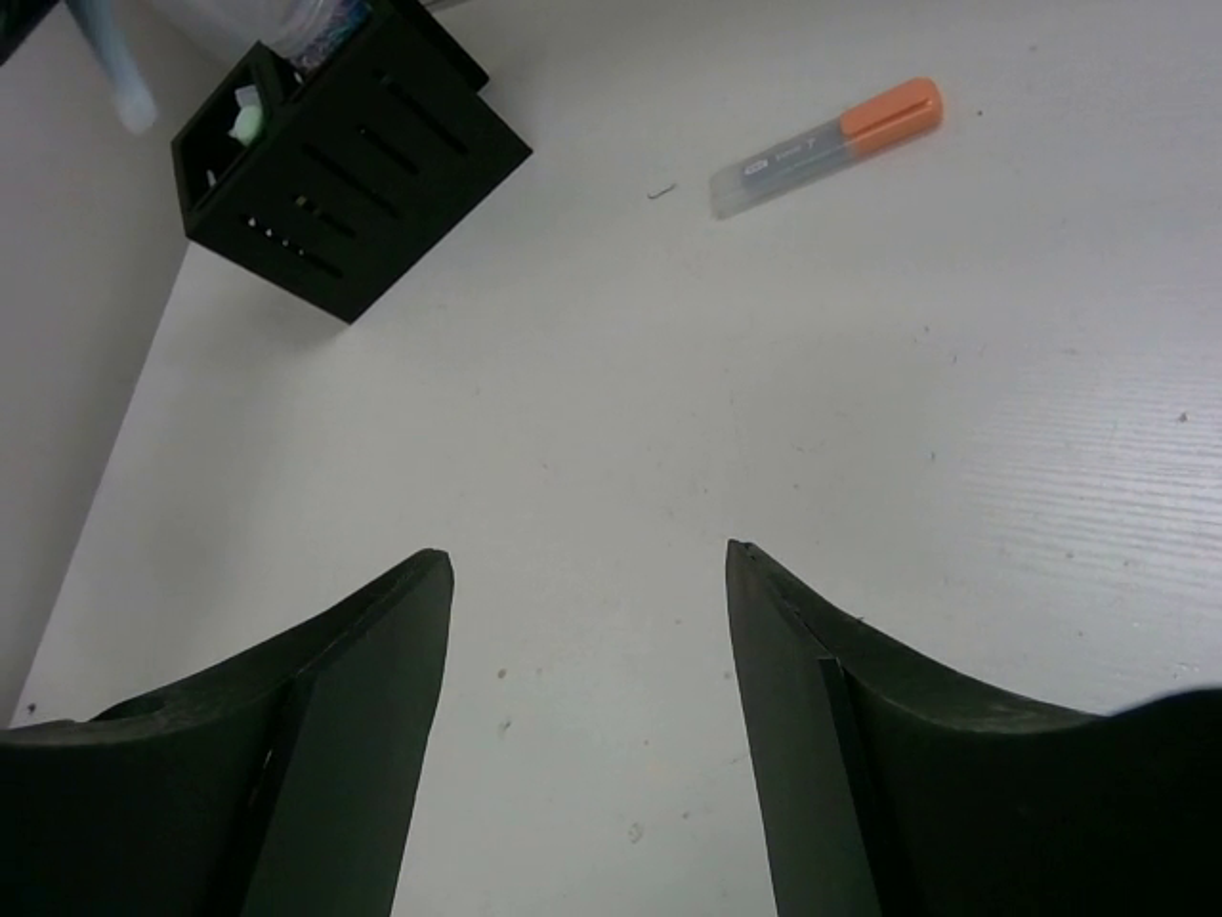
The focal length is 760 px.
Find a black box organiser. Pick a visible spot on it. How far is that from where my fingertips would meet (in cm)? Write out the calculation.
Where the fingertips would meet: pixel (588, 562), depth: about 14.9 cm
Black box organiser: pixel (379, 148), depth: about 46.3 cm
Forward = object depth - fingertip depth = 46.3 - 14.9 = 31.4 cm
Right of the fingertips: about -14.0 cm
Down from the fingertips: about -21.4 cm
Straight-line distance = sqrt(forward^2 + right^2 + down^2) = sqrt(31.4^2 + (-14.0)^2 + (-21.4)^2) = 40.5 cm
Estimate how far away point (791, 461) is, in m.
0.35
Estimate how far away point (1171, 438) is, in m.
0.28
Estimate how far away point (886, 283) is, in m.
0.35
